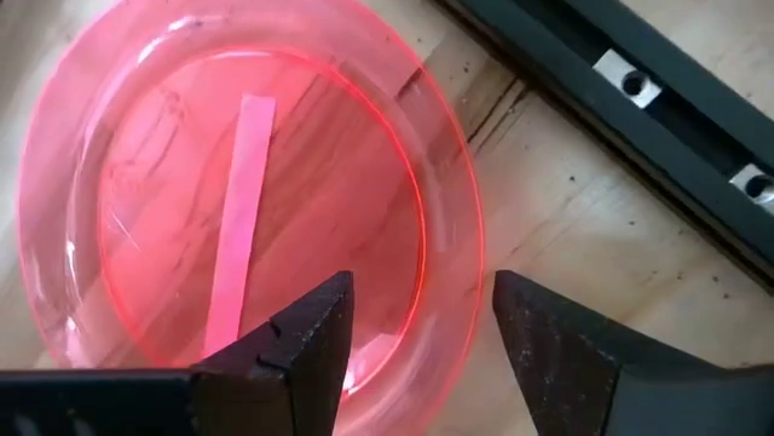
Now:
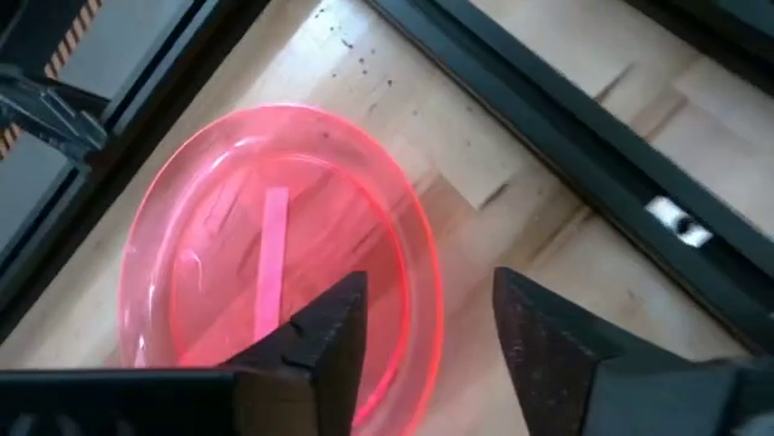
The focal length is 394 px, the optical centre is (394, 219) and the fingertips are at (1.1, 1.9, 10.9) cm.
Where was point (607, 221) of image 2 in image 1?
[546, 92]
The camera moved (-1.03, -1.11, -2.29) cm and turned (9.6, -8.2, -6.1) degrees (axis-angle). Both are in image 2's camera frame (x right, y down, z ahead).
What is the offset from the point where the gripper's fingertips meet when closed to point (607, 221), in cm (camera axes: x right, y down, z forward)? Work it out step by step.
In image 1: (546, 92)
Lens distortion: small
Corrected for the turn = (546, 92) rotated by (-9.6, 8.2, 6.1) degrees = (618, 176)
Shift in y = 176 - 221 = -45 px
Pixels from centre = 176 - 219 = -43 px
Depth = (focal length * move down - pixels from centre * move ahead) / shift = (394 * (-1.11) - (-43) * (-2.29)) / (-45) = (-437.34 - 98.47) / (-45) = -535.81 / (-45) = 11.9 cm
Right of the camera = (x - centre x) * depth / focal length = (607 - 394) * 11.9 / 394 = 6.4 cm
Down from the camera = (y - centre y) * depth / focal length = (221 - 219) * 11.9 / 394 = 0.1 cm
From the fingertips = (right, down, depth) - fingertips = (6.4, 0.1, 11.9) - (1.1, 1.9, 10.9) = (5.3, -1.8, 1.0) cm
If I closed now, would that point be between the fingertips? no
